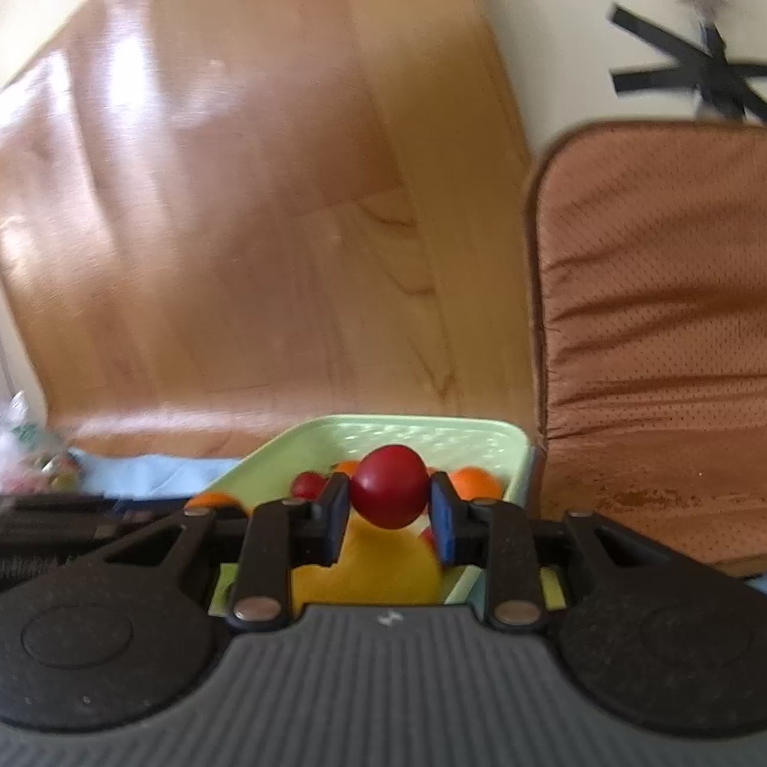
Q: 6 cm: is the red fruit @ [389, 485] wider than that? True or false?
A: false
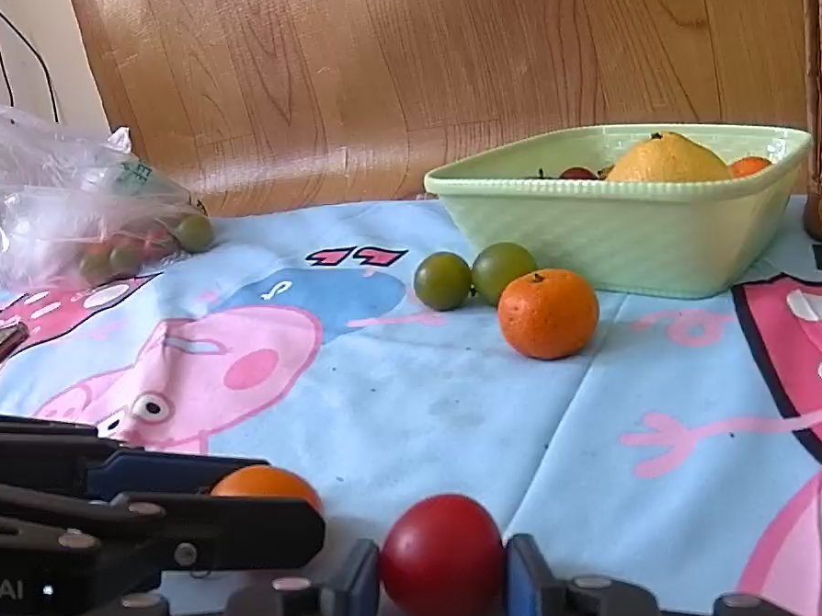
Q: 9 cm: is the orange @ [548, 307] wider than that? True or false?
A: false
